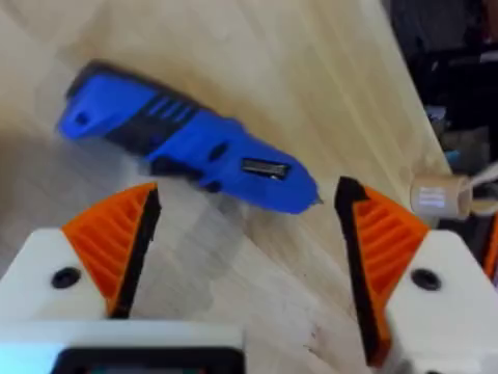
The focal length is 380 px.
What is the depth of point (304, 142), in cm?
36.2
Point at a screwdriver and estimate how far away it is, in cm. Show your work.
Location: (186, 140)
Edge pixels: (182, 174), (208, 109)
Size in the image = sqrt((208 - 182)^2 + (174 - 109)^2) = 70 px
Physical size ≈ 4.6 cm
Distance from the camera = focal length * physical size / size in the image = 380 * 4.6 / 70 = 25.0 cm
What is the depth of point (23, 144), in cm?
20.7
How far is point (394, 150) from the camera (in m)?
0.477
